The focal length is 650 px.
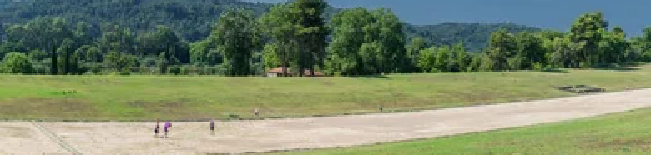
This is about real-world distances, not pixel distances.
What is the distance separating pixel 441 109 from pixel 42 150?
43052mm

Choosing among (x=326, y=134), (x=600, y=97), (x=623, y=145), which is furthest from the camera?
(x=600, y=97)

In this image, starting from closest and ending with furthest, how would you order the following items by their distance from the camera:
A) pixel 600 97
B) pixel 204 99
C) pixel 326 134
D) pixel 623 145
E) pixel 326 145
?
pixel 623 145, pixel 326 145, pixel 326 134, pixel 204 99, pixel 600 97

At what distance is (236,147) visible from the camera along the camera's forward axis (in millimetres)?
38843

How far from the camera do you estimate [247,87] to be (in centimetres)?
7629

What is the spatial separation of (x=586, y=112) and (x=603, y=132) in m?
33.5

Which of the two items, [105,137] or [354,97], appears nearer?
[105,137]

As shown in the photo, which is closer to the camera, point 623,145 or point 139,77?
point 623,145

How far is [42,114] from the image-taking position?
5337cm

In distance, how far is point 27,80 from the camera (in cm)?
7123

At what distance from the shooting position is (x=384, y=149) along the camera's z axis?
29.5m

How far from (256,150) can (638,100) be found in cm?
5254

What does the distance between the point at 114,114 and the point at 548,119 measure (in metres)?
36.6

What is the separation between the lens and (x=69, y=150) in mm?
35658

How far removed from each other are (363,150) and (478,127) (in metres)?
21.6

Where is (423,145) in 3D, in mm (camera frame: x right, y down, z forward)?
(4450, 3117, 29425)

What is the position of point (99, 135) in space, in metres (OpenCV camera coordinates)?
(-15.10, 3.91, 43.56)

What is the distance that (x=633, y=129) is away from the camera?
27.0 metres

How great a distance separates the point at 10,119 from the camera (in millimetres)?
50355

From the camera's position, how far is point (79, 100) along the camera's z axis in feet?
196

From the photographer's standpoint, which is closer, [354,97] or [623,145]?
[623,145]

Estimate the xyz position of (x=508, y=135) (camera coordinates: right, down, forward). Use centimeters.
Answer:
(893, 285, 3149)

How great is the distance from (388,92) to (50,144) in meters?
46.9
